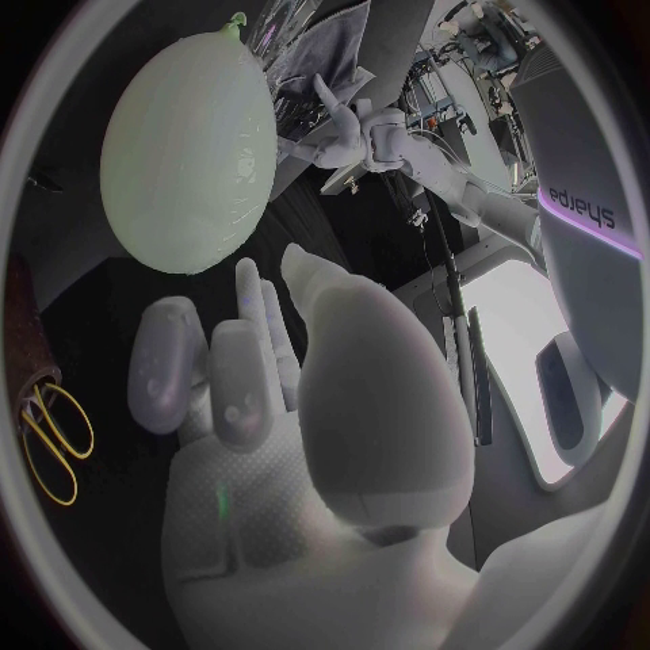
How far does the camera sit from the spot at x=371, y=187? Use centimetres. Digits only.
232

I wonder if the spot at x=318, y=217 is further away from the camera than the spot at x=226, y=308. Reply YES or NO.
YES.

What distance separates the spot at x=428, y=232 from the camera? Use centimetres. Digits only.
235

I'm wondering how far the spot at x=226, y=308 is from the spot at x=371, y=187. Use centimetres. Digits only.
250

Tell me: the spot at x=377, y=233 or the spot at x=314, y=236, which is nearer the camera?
spot at x=314, y=236

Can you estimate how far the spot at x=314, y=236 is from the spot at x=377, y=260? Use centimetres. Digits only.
132

